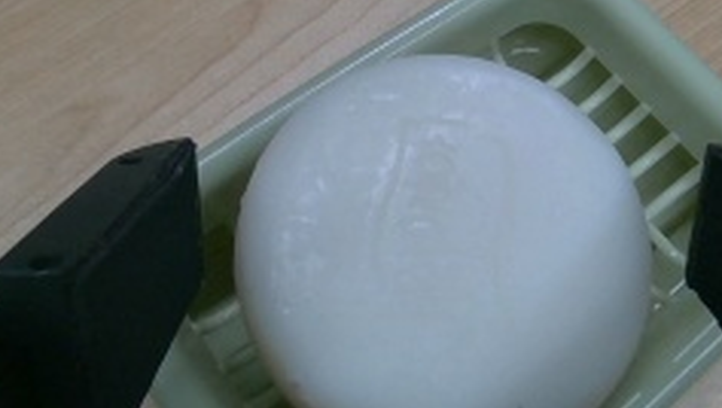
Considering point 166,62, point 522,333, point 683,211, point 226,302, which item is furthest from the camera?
point 166,62

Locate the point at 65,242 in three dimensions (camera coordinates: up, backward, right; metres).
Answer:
(-0.004, -0.071, -0.031)

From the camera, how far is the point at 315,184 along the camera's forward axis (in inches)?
3.92

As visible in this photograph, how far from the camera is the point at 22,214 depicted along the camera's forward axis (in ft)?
0.497

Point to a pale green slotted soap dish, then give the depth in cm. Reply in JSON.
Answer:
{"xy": [559, 7], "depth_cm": 14.1}

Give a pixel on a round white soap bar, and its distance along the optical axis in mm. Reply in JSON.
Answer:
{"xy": [443, 254], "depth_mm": 96}

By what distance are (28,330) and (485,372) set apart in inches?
2.23

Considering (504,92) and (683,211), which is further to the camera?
(683,211)

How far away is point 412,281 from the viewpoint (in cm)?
9.5

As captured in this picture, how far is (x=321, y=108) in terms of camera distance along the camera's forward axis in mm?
105

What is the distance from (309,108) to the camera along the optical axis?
107 millimetres

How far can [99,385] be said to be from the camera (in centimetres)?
7.0

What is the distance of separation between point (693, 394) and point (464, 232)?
8.0 cm

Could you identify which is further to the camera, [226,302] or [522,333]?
[226,302]

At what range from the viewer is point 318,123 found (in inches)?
4.07

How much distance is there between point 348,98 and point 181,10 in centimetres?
8.5

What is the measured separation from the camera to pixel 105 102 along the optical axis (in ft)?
0.527

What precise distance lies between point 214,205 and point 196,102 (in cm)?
4.6

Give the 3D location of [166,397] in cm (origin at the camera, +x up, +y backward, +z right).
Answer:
(-3.1, -11.1, -3.1)
